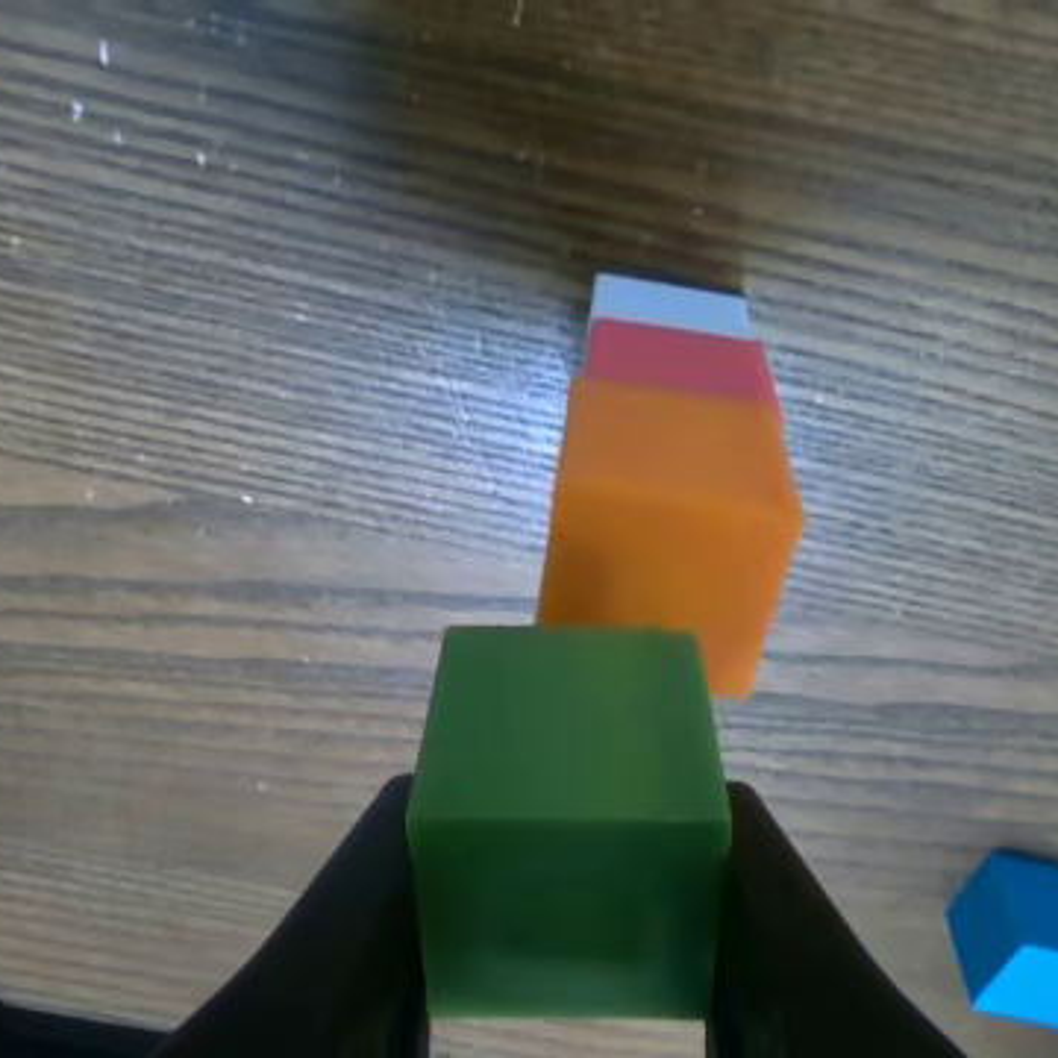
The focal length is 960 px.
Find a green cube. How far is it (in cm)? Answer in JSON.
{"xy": [571, 809], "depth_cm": 7.6}
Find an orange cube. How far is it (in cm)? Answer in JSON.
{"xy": [674, 530], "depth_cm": 10.3}
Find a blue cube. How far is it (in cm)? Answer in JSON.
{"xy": [1041, 959], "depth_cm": 21.2}
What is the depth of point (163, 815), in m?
0.244
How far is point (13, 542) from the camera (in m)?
0.202
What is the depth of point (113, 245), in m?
0.166
